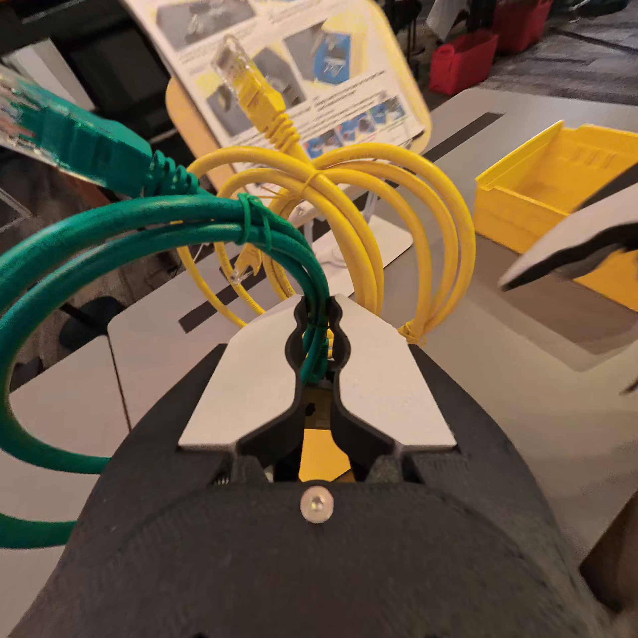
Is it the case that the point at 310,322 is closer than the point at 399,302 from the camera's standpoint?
Yes

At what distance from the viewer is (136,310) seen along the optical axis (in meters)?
0.608

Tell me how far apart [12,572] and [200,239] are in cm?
61.5

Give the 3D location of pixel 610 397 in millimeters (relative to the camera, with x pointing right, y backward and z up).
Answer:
(349, -320, -93)

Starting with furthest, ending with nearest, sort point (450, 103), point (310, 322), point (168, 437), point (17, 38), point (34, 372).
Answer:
point (17, 38), point (450, 103), point (34, 372), point (310, 322), point (168, 437)

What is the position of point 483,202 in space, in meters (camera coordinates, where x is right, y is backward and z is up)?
(0.274, -0.447, 0.195)

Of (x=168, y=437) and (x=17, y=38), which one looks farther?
(x=17, y=38)

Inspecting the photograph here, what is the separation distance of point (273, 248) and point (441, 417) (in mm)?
77

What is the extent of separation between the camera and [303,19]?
0.366 metres

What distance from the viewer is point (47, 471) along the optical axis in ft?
1.459

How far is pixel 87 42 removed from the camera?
140.1 cm

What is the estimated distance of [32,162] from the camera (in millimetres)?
4080

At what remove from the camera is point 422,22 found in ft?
11.630

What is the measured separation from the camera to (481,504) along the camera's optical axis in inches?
2.06

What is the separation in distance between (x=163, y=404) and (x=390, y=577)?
0.063 m

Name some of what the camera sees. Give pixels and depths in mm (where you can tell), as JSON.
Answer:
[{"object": "green ethernet cord", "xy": [103, 224]}, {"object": "printed board", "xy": [293, 69], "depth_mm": 366}]

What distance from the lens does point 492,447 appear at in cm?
6.2

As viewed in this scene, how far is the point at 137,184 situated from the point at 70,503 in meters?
0.563
